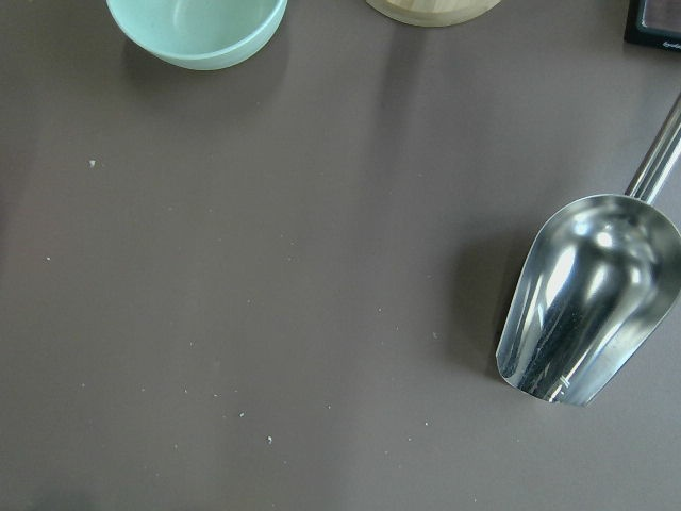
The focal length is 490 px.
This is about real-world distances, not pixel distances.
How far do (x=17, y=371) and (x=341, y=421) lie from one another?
25.0 cm

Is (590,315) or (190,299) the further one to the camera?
(190,299)

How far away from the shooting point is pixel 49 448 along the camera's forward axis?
366 millimetres

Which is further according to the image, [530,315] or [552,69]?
[552,69]

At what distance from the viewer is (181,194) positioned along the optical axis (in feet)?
1.26

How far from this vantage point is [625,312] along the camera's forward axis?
32.8 centimetres

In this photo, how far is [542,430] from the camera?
34.8cm

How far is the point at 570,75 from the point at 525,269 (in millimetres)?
166

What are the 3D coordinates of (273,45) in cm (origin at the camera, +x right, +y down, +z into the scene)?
(-5.5, -16.8, 39.6)

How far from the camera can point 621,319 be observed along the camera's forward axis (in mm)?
327

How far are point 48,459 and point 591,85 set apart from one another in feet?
1.63

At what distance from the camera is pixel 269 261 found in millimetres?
374

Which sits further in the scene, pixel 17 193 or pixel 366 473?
pixel 17 193

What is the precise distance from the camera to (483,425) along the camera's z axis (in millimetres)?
350

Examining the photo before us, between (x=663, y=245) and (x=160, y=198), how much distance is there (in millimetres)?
359

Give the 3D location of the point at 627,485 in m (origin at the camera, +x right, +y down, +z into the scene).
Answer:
(0.198, 0.161, 0.340)

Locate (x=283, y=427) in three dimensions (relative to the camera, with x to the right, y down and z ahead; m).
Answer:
(-0.042, 0.126, 0.358)

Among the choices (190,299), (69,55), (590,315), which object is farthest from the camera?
(69,55)

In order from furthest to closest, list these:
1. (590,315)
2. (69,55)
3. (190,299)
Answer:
1. (69,55)
2. (190,299)
3. (590,315)

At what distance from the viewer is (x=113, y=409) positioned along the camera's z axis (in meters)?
0.37

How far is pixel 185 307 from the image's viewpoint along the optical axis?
37.3cm

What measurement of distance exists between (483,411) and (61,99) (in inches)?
16.15

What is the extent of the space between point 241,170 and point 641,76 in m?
0.32
